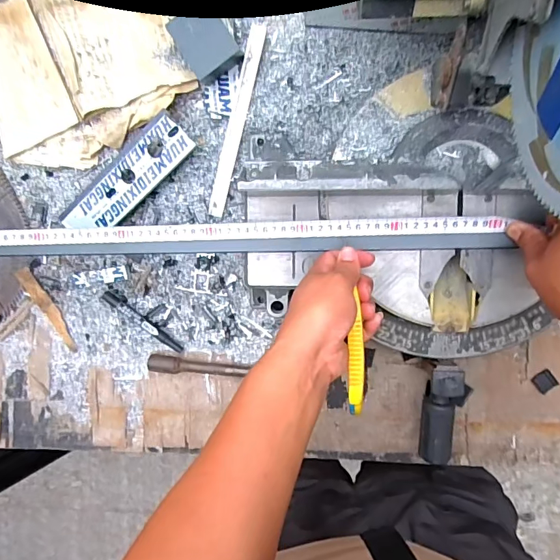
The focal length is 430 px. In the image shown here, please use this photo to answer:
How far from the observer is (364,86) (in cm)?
53.0

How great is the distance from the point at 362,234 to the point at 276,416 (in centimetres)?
22.0

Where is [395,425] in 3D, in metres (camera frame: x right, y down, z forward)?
(0.155, 0.195, 0.581)

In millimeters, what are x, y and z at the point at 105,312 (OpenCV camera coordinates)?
(-243, 45, 607)

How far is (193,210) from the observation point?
586 millimetres

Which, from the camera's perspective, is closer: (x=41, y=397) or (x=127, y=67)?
(x=127, y=67)

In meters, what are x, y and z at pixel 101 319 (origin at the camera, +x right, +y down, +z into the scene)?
(-0.251, 0.055, 0.611)

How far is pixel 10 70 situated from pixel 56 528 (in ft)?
4.46

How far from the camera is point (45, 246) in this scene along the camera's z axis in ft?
1.66

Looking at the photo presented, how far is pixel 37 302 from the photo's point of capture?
61.7cm

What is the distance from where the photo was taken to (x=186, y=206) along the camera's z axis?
58.7 cm

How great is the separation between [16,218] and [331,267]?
0.47 metres

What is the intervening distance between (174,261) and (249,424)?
324mm

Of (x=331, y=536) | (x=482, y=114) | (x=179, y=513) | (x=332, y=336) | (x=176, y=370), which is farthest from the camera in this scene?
(x=176, y=370)

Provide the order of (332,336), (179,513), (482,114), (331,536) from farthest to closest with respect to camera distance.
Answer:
(331,536) > (482,114) > (332,336) > (179,513)

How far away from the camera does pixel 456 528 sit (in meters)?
0.54

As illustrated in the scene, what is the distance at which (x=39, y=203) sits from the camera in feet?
2.02

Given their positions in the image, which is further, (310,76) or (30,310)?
(30,310)

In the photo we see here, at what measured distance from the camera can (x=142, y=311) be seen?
599 mm

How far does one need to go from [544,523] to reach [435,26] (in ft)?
4.55

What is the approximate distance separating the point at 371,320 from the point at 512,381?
0.864 ft

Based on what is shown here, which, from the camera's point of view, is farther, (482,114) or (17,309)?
(17,309)

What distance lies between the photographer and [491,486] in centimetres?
68.4
